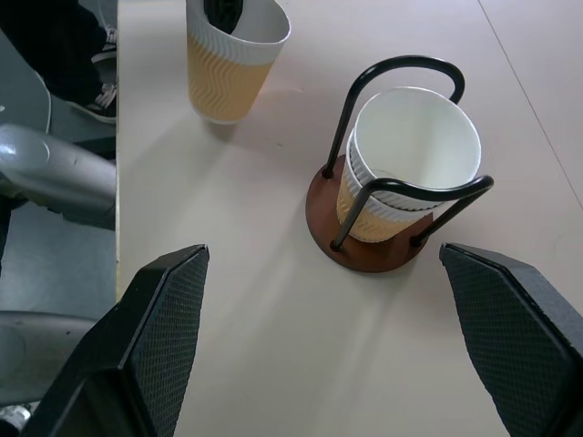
[request] I need to know if pixel (497, 62) is closer than 7 in to the camera.
[reply] no
[request] Pixel (273, 169): more than 7 in from the lens or not?
[reply] yes
[request] depth check: pixel (332, 259) beyond pixel (488, 55)?
[reply] no
[request] How far does pixel (475, 179) lie from the point of view of this shot? Give it in inches. Round it. Reply in plain English.
[reply] Estimated at 7 in.
[request] 4.1 in — is pixel (519, 305) closer than that to the camera?
[reply] yes
[request] Pixel (40, 361) is how far from the camera? Give it in inches. Round it. Reply in plain English.
[reply] I'd estimate 16 in.
[request] How far are pixel (332, 259) and pixel (475, 179) from each other? Give it in inches. Round it. Reply in plain English.
[reply] Estimated: 5 in.
